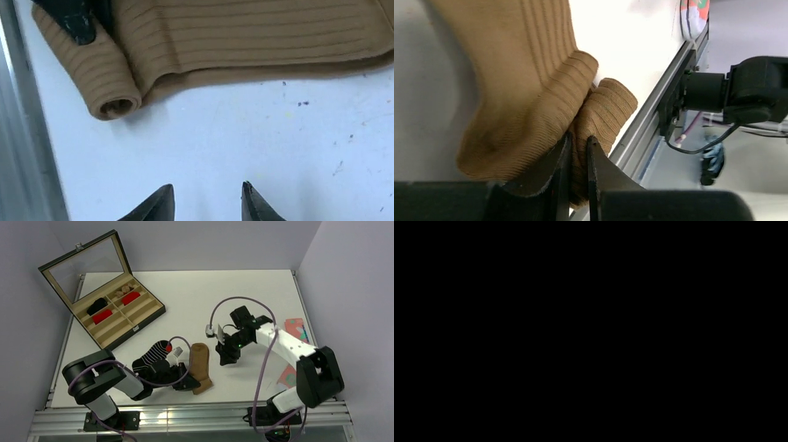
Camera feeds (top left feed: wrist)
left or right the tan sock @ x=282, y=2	right
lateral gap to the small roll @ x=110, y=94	55 millimeters to the left
